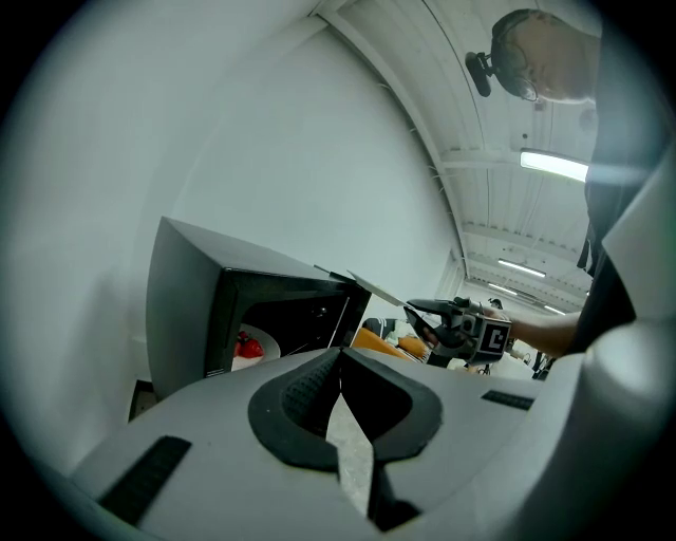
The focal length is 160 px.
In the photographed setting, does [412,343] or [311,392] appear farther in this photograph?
[412,343]

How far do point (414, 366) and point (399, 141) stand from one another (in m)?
1.780

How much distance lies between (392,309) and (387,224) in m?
1.098

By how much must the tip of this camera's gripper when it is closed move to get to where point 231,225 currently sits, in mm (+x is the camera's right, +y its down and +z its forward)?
(-512, -264, 553)

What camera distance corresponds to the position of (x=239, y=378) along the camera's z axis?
0.063 m

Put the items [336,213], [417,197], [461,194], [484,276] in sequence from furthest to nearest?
[484,276], [461,194], [417,197], [336,213]

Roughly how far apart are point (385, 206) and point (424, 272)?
1400 millimetres

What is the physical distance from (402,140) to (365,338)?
2.027 metres

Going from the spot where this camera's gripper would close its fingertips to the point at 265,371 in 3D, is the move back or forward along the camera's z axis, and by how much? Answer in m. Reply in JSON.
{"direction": "back", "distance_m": 0.037}

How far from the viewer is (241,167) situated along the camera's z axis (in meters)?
0.605

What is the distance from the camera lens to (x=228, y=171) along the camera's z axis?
0.576m

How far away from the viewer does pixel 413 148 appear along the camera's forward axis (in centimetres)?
135.4

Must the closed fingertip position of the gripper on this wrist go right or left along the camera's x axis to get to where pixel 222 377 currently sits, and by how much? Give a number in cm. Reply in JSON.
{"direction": "left", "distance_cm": 6.5}

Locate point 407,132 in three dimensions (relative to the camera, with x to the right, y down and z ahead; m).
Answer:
(0.693, -1.380, 1.234)

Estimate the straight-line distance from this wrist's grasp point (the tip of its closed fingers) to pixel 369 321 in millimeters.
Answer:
1614

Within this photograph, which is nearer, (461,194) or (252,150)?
(252,150)

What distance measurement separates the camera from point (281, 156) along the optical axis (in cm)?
70.1

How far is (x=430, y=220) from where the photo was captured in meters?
1.934

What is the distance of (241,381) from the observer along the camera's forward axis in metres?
0.061

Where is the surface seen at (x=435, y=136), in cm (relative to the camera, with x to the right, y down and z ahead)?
(111.0, -151.6, 133.1)

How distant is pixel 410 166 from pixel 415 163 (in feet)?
0.443

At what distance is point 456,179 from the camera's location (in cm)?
182.5

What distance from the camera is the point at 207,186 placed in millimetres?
540

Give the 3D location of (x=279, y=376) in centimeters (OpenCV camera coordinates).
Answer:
(-2.9, 5.4, 6.9)

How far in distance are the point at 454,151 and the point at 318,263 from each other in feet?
7.086

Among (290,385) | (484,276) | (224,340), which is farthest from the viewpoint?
(484,276)

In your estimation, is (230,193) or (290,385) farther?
(230,193)
